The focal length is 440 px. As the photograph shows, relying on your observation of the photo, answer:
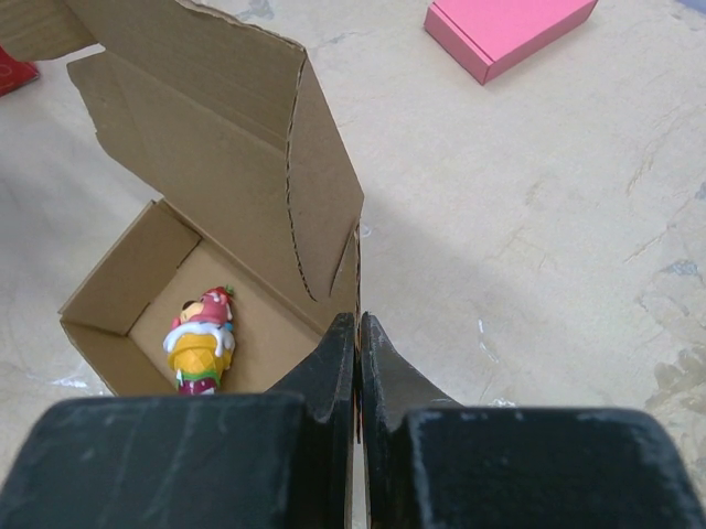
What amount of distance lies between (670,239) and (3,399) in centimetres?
49.1

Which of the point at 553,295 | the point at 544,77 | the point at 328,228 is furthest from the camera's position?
the point at 544,77

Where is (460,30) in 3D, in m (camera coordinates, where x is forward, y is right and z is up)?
(0.361, 0.083, 0.202)

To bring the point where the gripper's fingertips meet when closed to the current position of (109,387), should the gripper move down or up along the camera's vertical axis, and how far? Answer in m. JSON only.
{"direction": "down", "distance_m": 0.047}

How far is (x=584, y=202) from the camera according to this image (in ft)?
1.10

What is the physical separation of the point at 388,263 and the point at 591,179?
0.585ft

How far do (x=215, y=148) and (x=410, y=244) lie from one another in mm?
184

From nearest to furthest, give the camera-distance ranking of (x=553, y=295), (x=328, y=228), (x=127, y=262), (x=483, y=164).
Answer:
1. (x=328, y=228)
2. (x=127, y=262)
3. (x=553, y=295)
4. (x=483, y=164)

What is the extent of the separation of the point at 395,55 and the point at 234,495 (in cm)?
41.4

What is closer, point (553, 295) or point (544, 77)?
point (553, 295)

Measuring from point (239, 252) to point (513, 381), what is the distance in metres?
0.20

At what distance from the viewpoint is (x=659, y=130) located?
0.36 m

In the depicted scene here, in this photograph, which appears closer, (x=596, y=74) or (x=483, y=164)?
(x=483, y=164)

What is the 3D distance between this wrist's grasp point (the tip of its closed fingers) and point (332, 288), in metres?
0.02

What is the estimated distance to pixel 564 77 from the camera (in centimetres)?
37.6

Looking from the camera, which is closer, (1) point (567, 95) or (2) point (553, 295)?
(2) point (553, 295)

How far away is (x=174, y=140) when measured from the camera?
0.19 m

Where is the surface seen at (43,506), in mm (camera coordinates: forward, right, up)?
(29, -21, -16)

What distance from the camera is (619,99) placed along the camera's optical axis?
36.7 cm

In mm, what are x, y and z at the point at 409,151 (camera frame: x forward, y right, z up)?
(352, 39, 97)

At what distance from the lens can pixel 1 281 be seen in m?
0.32

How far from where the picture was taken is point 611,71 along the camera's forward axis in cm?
37.8

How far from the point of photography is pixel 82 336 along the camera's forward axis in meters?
0.26

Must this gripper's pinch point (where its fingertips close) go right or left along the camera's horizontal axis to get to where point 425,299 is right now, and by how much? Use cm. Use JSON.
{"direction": "right", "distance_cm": 4.7}

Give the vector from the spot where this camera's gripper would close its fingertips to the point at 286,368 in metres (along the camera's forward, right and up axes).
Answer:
(0.124, -0.046, -0.043)

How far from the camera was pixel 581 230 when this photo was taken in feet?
1.08

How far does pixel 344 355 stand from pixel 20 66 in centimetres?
43.0
